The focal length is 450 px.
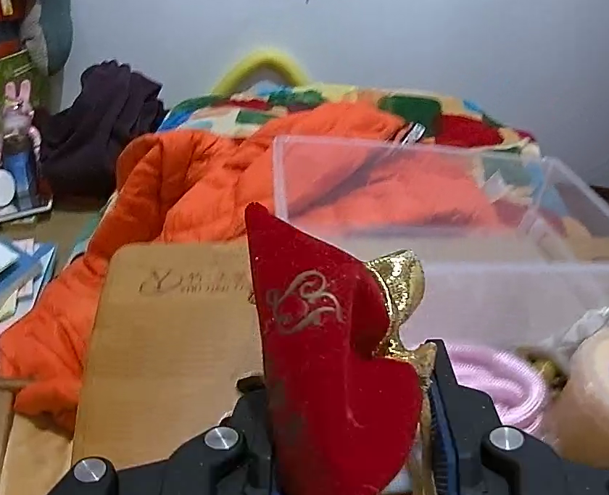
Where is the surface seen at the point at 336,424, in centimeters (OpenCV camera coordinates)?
(0.5, 3.0, 7.1)

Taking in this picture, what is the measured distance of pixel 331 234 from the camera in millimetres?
361

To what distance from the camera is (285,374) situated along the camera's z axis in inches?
3.15

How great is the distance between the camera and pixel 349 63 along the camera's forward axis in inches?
69.52

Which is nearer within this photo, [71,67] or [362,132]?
[362,132]

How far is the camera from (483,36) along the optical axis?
171.5 cm

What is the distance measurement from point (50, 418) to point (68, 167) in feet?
2.242

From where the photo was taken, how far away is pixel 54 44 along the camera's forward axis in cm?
140.6

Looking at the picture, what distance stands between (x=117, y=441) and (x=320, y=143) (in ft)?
0.822

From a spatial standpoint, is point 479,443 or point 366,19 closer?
point 479,443

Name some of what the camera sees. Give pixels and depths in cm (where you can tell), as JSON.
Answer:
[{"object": "wooden table", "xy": [171, 325], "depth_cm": 27.1}, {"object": "clear plastic box", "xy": [439, 223]}, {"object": "orange quilt", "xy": [222, 187], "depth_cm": 44.7}, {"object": "red velvet pouch", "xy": [330, 354], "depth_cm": 7.7}]

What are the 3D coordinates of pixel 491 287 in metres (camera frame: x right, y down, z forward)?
(0.102, 0.022, 0.229)

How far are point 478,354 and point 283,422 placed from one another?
19.5cm

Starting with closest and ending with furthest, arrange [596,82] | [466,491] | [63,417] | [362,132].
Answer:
[466,491] → [63,417] → [362,132] → [596,82]

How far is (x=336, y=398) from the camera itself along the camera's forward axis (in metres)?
0.074

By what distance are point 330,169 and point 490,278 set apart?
16.7 cm

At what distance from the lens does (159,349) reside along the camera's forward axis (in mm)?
253

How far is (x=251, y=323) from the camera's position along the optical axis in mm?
278
